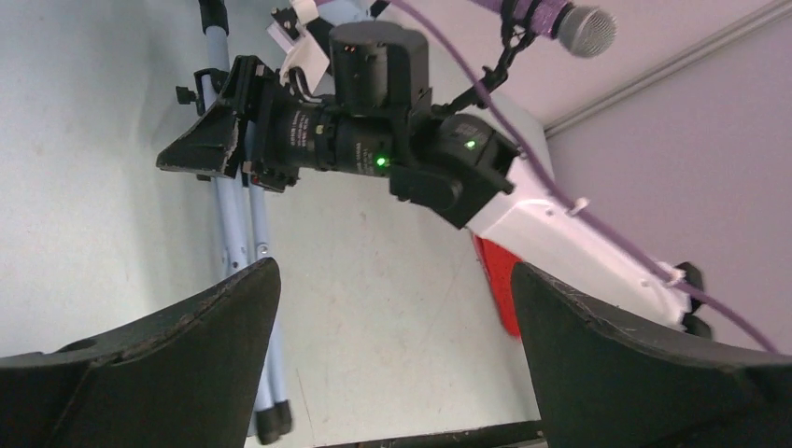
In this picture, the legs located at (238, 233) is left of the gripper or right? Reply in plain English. Left!
